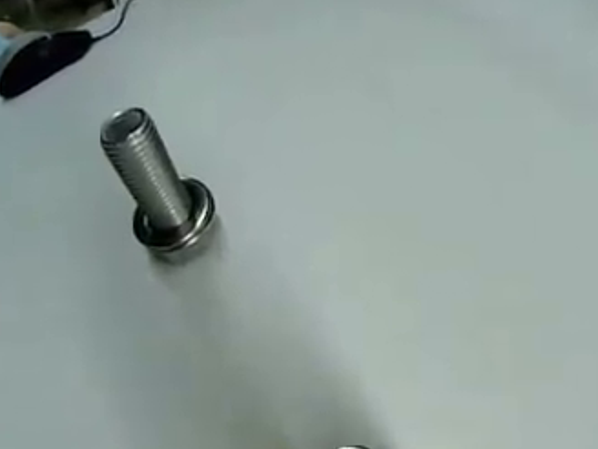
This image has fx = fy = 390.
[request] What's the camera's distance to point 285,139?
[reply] Approx. 19.6 centimeters
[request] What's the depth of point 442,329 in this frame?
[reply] Approx. 13.2 centimeters
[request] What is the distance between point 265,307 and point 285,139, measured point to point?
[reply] Approx. 9.2 centimeters
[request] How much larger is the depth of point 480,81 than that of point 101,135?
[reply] Approx. 10.9 centimeters
